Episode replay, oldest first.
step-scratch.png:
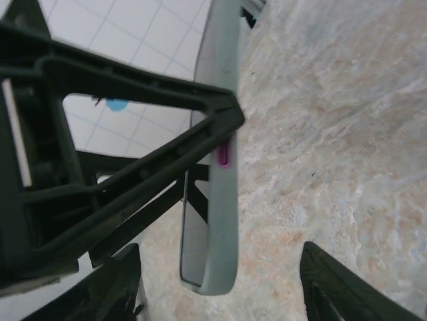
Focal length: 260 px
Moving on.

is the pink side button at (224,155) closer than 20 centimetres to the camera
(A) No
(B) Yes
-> (B)
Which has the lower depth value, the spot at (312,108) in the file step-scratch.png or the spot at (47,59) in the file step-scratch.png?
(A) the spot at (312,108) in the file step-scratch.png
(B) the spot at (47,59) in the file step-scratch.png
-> (B)
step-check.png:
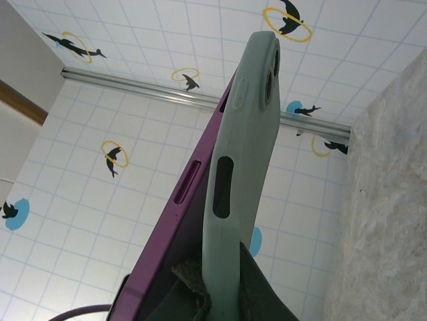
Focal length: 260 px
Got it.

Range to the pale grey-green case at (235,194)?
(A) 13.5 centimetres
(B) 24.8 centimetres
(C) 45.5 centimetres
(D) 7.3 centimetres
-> (D)
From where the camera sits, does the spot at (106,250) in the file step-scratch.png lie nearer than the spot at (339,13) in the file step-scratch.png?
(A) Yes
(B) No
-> (A)
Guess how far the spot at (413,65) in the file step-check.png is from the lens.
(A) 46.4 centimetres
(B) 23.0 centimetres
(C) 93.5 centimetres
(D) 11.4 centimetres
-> (A)
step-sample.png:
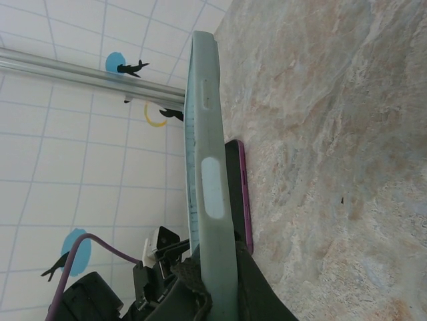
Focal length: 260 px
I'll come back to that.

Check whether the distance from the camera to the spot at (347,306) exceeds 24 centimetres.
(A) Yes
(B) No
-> (B)
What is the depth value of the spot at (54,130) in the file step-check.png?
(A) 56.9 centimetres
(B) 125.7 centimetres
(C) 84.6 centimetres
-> (C)
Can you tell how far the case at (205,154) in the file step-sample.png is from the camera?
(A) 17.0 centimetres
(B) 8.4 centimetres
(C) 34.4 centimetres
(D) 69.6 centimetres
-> (B)
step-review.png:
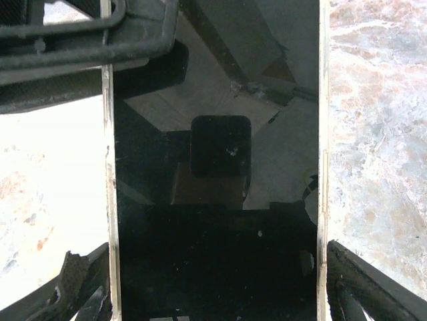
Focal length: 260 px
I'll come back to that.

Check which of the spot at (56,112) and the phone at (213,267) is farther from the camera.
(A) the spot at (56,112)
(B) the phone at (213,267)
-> (A)
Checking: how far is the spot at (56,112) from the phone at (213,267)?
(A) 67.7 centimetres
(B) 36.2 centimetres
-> (B)
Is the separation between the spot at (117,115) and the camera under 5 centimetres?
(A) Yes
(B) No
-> (B)
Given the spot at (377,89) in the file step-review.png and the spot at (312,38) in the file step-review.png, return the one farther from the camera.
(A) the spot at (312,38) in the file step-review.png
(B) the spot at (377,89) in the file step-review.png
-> (B)
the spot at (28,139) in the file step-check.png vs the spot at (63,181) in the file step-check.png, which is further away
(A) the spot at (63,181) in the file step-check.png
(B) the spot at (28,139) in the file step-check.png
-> (B)
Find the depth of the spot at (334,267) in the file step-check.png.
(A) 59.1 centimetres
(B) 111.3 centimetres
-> (A)
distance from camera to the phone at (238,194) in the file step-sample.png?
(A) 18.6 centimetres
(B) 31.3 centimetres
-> (B)
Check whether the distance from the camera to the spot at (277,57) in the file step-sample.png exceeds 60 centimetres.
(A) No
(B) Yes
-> (A)
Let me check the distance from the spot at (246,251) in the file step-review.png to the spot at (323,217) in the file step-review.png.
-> 2.9 centimetres
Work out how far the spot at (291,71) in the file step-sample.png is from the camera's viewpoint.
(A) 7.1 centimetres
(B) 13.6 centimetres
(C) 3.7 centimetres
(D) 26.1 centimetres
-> (D)
